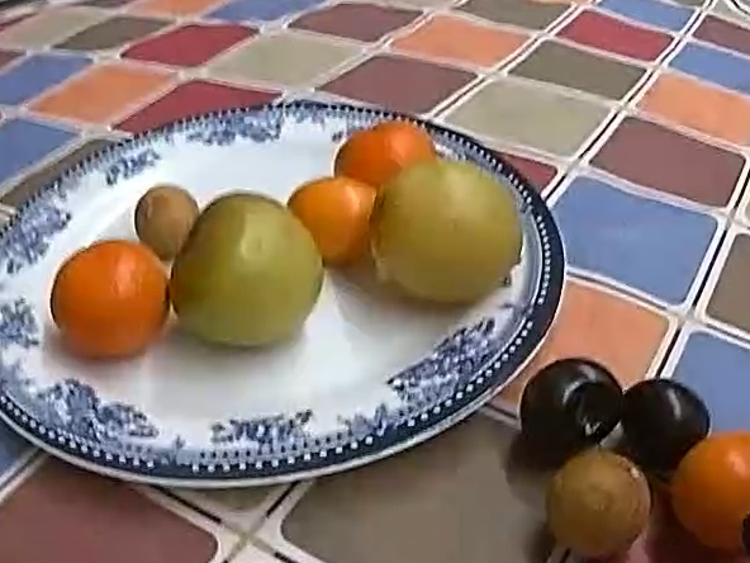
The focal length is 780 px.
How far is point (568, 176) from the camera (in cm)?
32.6
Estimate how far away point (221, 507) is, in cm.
21.5
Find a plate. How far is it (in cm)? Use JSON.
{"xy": [376, 369], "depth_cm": 24.3}
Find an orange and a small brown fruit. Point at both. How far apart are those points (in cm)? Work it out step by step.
Orange: pixel (109, 296), depth: about 23.3 cm
Small brown fruit: pixel (602, 501), depth: about 18.3 cm
Gap in the image plane: about 14.7 cm
Depth gap = 23.3 - 18.3 = 5.0 cm
Distance = sqrt(gap in the image plane^2 + depth gap^2) = sqrt(14.7^2 + 5.0^2) = 15.5 cm
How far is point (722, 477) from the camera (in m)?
0.18
